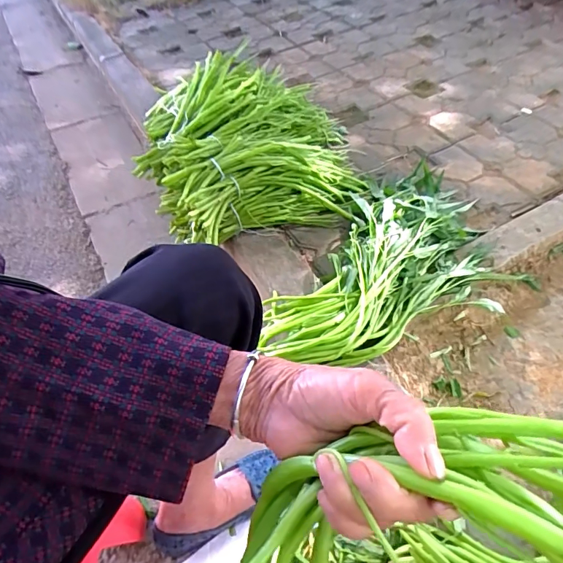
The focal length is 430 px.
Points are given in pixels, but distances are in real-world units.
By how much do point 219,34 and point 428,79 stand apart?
0.917 metres

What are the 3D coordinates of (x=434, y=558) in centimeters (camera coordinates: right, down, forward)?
(17.7, 32.1, 49.6)

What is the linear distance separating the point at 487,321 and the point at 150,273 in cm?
59.6

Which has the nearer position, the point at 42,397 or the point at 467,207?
the point at 42,397

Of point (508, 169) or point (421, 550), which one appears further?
point (508, 169)

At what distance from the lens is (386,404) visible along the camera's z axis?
0.213 metres

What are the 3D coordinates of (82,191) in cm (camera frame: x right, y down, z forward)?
(-58.0, -26.2, 124.3)

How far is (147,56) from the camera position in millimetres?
1615

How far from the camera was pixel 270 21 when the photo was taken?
1.634 metres

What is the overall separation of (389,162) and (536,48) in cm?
76.6

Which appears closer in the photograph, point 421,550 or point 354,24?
point 421,550

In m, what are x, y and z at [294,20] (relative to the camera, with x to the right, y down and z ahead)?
(0.051, -0.982, 1.606)

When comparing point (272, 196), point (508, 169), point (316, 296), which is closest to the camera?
point (316, 296)

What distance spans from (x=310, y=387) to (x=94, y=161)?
130.5cm

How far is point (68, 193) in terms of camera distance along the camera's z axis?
1196 millimetres

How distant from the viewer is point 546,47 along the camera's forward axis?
4.310 feet

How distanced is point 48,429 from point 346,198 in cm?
76.5

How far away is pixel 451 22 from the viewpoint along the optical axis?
1458 mm

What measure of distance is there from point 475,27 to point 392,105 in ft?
1.899

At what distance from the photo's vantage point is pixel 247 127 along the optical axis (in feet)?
2.904

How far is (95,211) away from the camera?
1137 mm

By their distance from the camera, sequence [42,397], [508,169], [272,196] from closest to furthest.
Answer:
[42,397] < [272,196] < [508,169]

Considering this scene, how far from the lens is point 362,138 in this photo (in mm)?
1074
